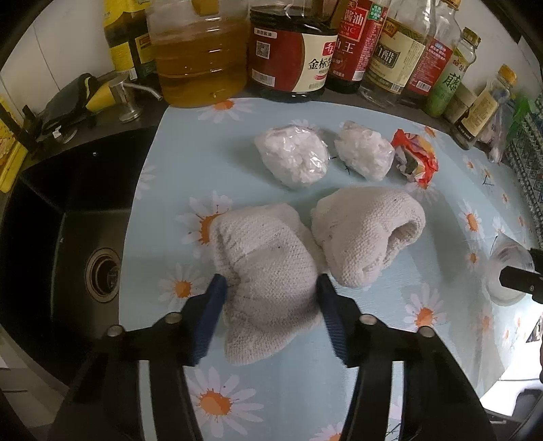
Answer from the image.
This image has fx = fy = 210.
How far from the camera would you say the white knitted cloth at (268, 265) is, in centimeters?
Looks like 10.3 cm.

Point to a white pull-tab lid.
I can't tell, because I don't see any white pull-tab lid.

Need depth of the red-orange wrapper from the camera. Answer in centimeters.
It's roughly 16.0 cm from the lens.

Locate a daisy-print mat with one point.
(299, 390)

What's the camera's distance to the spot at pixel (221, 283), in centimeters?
Maybe 10.5 cm.

